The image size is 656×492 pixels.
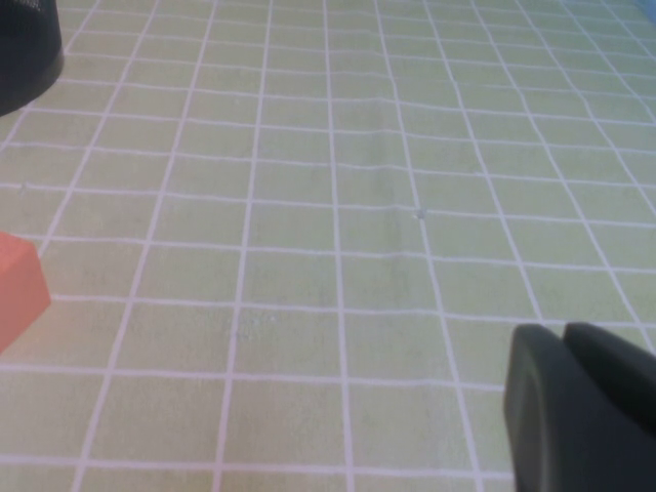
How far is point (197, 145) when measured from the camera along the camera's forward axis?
1.208ft

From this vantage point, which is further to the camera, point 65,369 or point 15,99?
point 15,99

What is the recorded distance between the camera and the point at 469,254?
323 mm

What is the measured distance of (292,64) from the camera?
1.504 feet

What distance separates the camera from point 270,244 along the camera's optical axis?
0.311 meters

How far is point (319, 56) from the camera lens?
1.548 feet

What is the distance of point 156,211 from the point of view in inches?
12.60

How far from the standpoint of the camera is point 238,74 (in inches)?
17.23

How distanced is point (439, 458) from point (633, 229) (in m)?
0.202

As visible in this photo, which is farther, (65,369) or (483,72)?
(483,72)

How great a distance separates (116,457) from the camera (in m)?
0.220

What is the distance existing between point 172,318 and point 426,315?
0.375 feet

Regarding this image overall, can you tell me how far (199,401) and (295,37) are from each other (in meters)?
0.341

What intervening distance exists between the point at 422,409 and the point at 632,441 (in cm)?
17.8

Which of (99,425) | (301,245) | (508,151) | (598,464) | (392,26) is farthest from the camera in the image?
(392,26)

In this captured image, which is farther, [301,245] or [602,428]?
[301,245]

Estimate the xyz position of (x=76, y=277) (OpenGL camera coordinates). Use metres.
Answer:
(-0.112, -0.008, -0.281)

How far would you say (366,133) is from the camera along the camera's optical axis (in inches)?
15.68

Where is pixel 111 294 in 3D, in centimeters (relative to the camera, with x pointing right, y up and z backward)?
(-9.5, -1.6, -27.5)

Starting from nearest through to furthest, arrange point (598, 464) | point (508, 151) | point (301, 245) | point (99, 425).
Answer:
point (598, 464) → point (99, 425) → point (301, 245) → point (508, 151)

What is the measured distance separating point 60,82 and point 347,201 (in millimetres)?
207

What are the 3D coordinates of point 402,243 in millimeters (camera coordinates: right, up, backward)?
(40, 8, -323)

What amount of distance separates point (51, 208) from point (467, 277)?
210 millimetres
